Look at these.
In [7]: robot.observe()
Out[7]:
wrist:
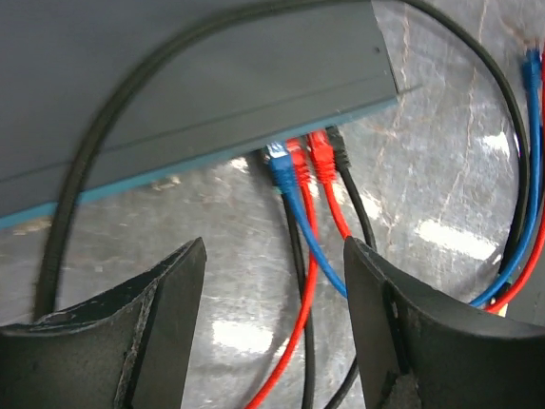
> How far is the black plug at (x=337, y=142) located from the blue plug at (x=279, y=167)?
Somewhere around 4 cm.
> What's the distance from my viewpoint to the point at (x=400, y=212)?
29 cm.
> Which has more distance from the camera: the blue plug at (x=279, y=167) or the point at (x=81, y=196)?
The blue plug at (x=279, y=167).
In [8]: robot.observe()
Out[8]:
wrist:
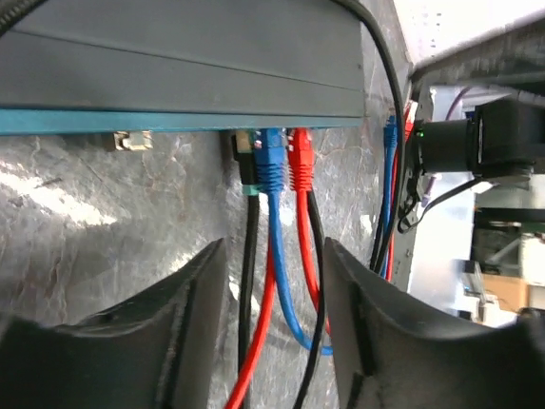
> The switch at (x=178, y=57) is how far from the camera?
The switch at (x=178, y=57) sits about 11 cm away.
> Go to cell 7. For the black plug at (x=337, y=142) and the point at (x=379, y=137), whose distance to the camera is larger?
My answer is the point at (x=379, y=137).
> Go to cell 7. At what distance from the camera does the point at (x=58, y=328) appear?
It's about 6 cm away.
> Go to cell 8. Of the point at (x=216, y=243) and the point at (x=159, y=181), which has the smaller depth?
The point at (x=216, y=243) is the nearer one.
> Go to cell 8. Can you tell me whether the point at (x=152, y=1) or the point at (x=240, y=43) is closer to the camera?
Should be the point at (x=152, y=1).
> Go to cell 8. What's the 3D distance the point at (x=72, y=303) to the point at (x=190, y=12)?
roughly 11 cm
